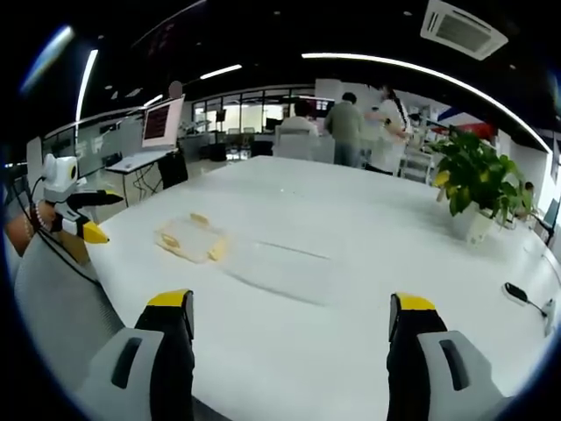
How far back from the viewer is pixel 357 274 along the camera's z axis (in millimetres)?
300

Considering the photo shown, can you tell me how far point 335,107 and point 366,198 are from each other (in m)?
2.296

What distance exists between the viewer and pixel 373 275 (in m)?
0.296

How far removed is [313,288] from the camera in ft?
0.898

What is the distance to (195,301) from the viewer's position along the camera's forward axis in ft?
0.762

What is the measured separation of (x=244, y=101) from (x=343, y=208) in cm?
597.4

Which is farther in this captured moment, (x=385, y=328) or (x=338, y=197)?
(x=338, y=197)

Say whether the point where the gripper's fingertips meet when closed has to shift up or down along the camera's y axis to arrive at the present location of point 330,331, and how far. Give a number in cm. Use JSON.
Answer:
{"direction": "down", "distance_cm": 10.0}

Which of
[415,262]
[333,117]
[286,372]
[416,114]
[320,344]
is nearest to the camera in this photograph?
[286,372]

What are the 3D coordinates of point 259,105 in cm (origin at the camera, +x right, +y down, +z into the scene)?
(-89.0, -332.5, 500.5)

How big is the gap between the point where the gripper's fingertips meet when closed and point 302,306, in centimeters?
14.1

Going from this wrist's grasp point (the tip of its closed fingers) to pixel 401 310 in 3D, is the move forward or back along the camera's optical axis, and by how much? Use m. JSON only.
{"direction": "back", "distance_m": 0.051}

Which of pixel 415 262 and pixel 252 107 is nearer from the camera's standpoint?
pixel 415 262

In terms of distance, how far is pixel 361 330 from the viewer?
20.2 cm

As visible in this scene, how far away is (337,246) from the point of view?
0.378 meters

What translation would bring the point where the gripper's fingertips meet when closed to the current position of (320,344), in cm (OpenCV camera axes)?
(2.9, 10.9, 6.0)

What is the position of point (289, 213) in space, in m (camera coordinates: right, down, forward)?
(0.005, 0.001, 0.500)

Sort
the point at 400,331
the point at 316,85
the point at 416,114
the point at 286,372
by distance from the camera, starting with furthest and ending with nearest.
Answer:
the point at 316,85, the point at 416,114, the point at 286,372, the point at 400,331

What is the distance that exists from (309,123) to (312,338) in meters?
2.322

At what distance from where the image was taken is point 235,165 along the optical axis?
3.312 ft

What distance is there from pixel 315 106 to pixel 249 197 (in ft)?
10.399

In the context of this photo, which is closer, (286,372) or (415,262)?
(286,372)

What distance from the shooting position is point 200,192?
621 millimetres

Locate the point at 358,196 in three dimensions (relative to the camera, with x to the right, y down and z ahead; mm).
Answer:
(260, -64, 651)

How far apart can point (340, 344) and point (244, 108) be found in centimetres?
619.5

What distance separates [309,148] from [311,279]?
1.382 meters

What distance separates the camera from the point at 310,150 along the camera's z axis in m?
1.502
